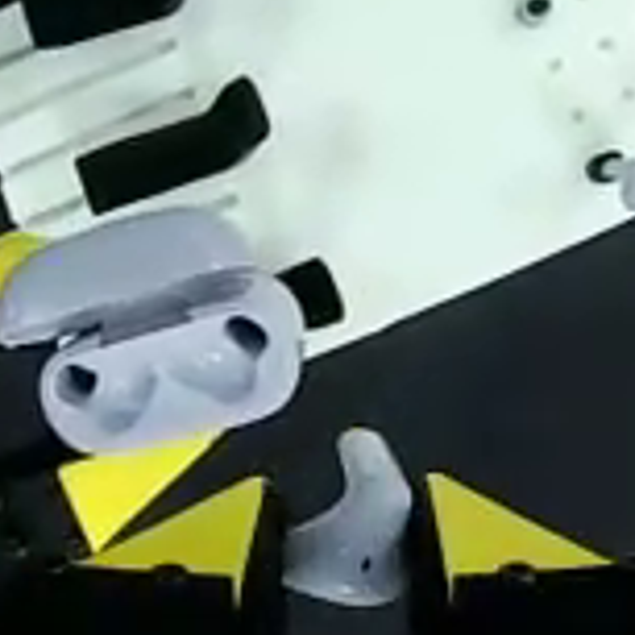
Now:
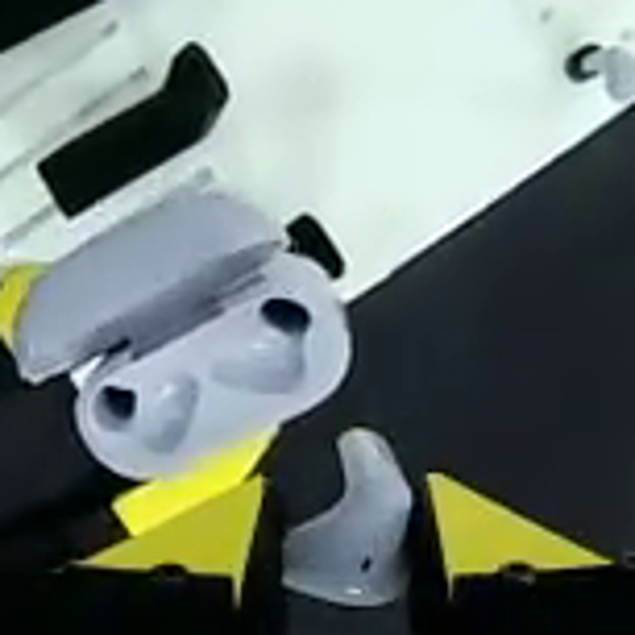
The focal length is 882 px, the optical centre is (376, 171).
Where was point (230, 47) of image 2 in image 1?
[279, 87]
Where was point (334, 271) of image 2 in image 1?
[323, 312]
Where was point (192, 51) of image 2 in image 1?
[243, 84]
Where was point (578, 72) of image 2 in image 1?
[598, 175]
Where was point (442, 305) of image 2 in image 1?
[427, 367]
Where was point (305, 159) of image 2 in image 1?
[326, 206]
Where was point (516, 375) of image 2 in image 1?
[484, 447]
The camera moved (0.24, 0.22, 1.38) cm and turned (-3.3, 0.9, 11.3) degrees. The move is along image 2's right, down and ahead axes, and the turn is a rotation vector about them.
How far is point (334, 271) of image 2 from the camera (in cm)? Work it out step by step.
Same point in image 1: (323, 312)
Lens distortion: small
Without the rotation = (323, 312) rotated by (3.3, -0.9, -11.3) degrees = (333, 270)
Parallax in x = 333 − 334 = -1 px, too small to triangulate
Depth by eye ≈ 24.5 cm
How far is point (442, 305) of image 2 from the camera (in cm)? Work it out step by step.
Same point in image 1: (427, 367)
Lens distortion: small
Without the rotation = (427, 367) rotated by (3.3, -0.9, -11.3) degrees = (445, 302)
Parallax in x = 445 − 442 = 3 px, too small to triangulate
Depth by eye ≈ 28.5 cm
